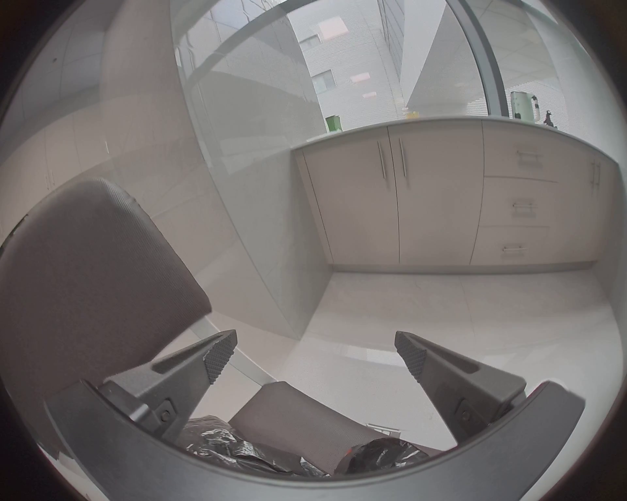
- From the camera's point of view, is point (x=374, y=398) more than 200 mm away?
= yes
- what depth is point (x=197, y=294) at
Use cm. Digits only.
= 16
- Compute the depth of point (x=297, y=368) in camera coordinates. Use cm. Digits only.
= 64
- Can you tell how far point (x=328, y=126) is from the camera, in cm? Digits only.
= 79
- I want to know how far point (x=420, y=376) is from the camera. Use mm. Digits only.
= 61
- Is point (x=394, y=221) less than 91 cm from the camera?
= yes
